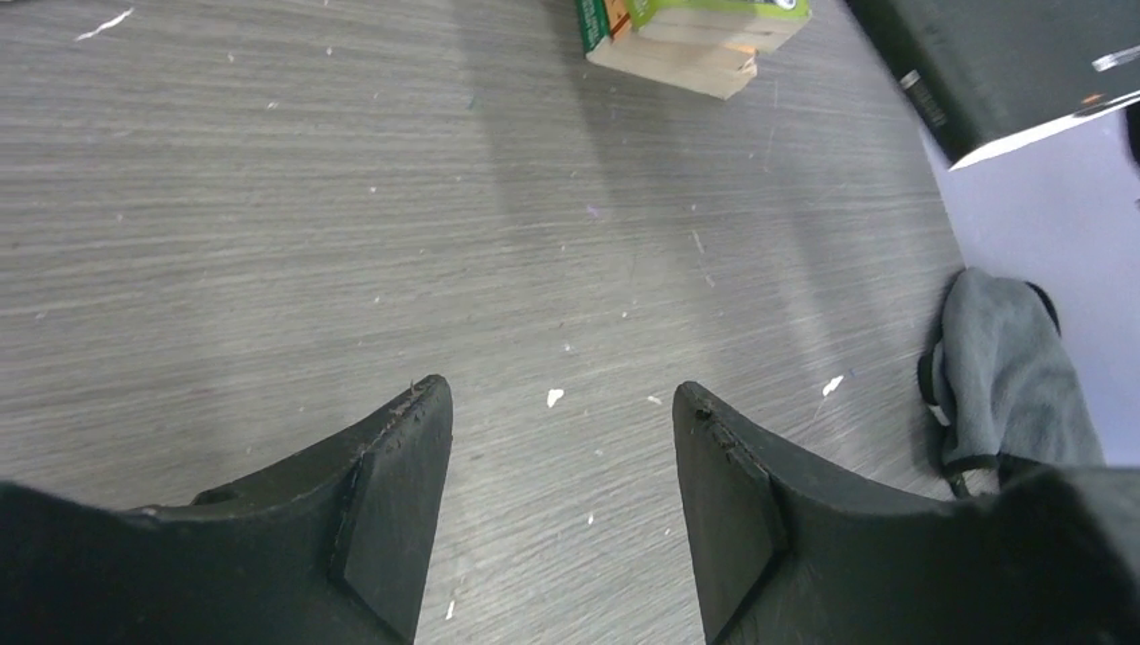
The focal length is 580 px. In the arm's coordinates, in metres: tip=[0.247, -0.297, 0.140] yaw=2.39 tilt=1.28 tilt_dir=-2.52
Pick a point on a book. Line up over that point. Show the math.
Book: pixel (1011, 67)
Where the gripper would land: (406, 452)
Error right in the image ≈ 0.125 m
Error up in the image ≈ 0.110 m
Image right, in the arm's axes = (cos(yaw), sin(yaw)) = (cos(2.39), sin(2.39)) = (-0.731, 0.683)
Image up, in the arm's axes = (-sin(yaw), cos(yaw)) = (-0.683, -0.731)
Move = error right × image right + error up × image up = 0.125 × (-0.731, 0.683) + 0.110 × (-0.683, -0.731) = (-0.167, 0.005) m
Target = tip + move = (0.247, -0.297) + (-0.167, 0.005) = (0.080, -0.292) m
Length of the move = √((-0.167)² + 0.005²) = 0.167 m
Already lined up (within 0.02 m)? 0.167 ≥ 0.02, so no
